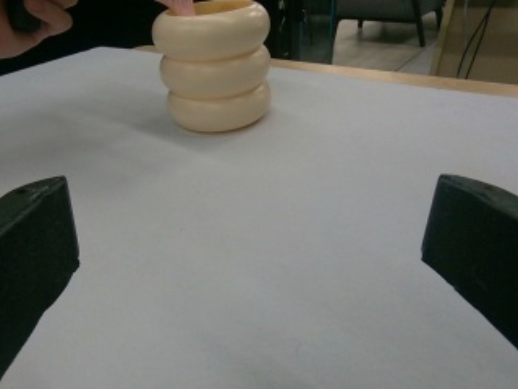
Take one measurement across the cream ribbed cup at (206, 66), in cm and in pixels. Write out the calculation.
True size ≈ 9.9 cm
Edges: (159, 66), (269, 66)
Size in the image = 269 − 159 = 110 px
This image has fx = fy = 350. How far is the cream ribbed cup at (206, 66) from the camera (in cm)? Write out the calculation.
Depth = focal length × true size / size in the image = 350 × 9.9 / 110 = 31.5 cm
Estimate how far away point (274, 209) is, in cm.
22.7
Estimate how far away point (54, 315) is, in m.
0.18
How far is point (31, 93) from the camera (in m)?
0.49
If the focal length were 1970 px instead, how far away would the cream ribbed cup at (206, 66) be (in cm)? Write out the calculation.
Depth = focal length × true size / size in the image = 1970 × 9.9 / 110 = 177.3 cm
